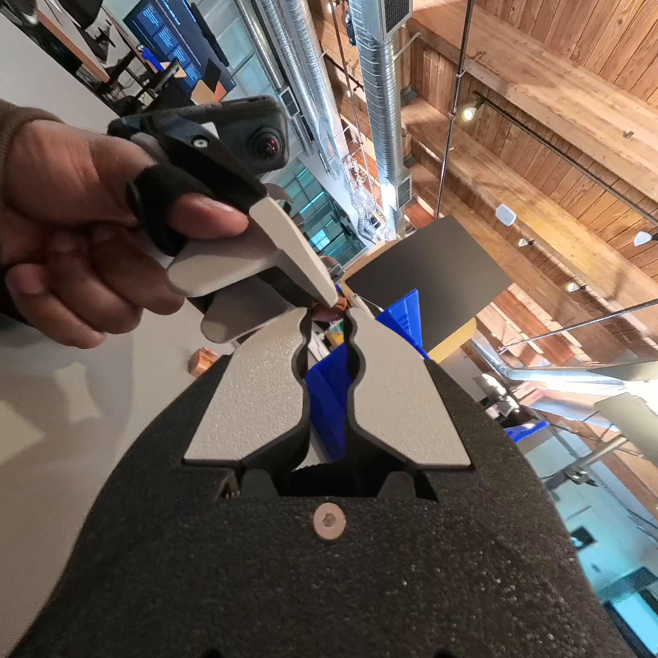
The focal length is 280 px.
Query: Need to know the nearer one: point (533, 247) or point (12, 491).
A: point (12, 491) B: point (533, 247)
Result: A
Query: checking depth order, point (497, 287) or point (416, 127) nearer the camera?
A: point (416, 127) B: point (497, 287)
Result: B
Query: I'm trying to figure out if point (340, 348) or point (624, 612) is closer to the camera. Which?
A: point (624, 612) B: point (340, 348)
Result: B
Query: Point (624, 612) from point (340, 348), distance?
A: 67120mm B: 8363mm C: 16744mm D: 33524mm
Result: B
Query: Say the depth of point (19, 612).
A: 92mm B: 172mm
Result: A
